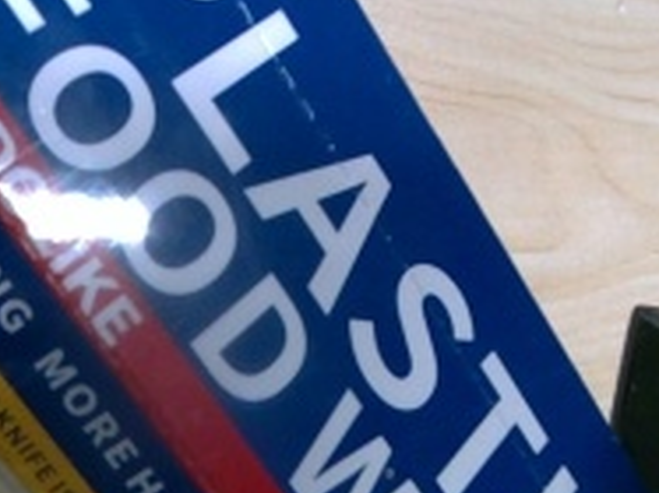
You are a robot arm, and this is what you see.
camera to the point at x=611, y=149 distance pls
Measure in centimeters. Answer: 17.3 centimeters
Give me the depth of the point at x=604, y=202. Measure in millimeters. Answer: 171 millimeters
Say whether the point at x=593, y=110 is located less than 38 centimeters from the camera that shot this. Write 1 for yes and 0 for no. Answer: 1
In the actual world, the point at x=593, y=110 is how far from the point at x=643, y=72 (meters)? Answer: 0.017 meters
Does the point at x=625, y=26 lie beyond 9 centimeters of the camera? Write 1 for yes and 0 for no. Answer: 1
